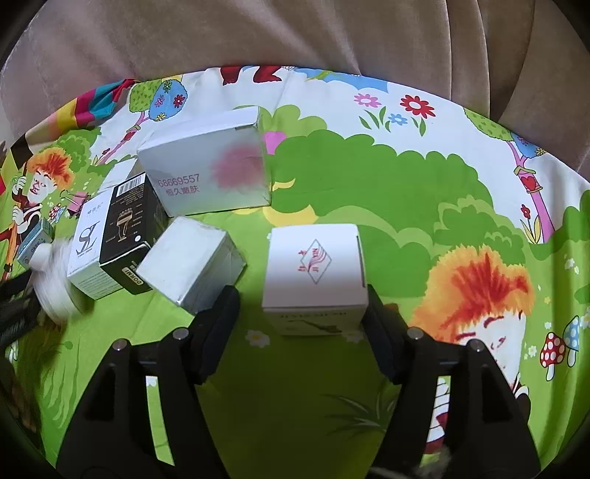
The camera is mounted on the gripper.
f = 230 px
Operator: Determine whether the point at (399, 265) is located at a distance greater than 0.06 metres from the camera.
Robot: yes
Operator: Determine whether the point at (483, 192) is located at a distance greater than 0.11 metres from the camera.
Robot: yes
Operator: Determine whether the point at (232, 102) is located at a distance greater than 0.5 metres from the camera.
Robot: no
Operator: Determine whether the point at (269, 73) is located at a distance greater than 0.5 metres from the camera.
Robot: no
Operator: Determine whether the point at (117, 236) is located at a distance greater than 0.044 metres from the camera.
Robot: yes
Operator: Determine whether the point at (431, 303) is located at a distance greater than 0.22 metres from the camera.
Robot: no
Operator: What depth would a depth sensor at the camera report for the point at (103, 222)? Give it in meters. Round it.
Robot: approx. 0.12 metres
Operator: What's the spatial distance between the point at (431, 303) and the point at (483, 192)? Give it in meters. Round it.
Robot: approx. 0.13 metres
